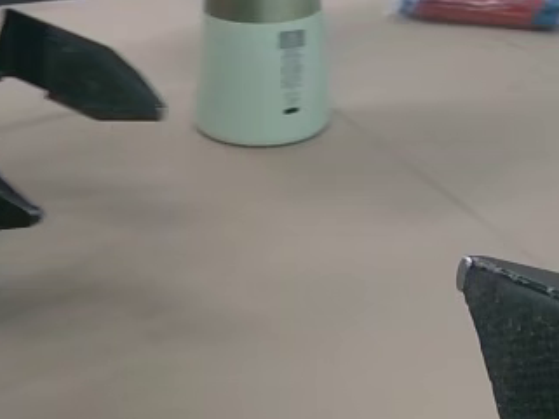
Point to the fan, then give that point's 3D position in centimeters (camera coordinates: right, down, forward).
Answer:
[262,65], at (-1.0, -7.3, 35.0)

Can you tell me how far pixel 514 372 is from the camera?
0.301 feet

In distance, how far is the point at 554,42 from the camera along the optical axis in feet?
1.711

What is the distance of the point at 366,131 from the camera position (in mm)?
385

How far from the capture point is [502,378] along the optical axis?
95 millimetres

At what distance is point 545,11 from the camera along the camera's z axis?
1.737 ft

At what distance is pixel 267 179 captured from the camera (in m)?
0.337

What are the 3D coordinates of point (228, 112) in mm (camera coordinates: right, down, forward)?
(-27, -51, 361)

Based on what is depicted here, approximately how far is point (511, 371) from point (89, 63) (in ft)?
0.605

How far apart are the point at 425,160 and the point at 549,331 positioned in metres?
0.279

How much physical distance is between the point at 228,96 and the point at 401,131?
97 mm

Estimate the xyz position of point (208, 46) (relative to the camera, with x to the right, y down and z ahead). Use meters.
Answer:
(-0.038, -0.086, 0.361)

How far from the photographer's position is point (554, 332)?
0.082 metres

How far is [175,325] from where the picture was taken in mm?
242

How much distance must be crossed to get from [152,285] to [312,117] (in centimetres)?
15.1
